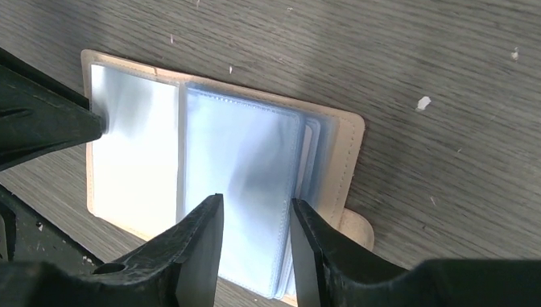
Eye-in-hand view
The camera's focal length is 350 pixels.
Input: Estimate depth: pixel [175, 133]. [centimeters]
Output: 17 cm.
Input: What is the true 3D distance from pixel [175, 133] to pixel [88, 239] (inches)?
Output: 5 in.
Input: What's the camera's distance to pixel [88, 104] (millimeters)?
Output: 193 mm.
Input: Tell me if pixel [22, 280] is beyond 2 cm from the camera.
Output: Yes.
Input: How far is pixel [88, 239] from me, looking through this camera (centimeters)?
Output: 25 cm.
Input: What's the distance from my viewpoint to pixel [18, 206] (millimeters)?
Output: 282 mm.
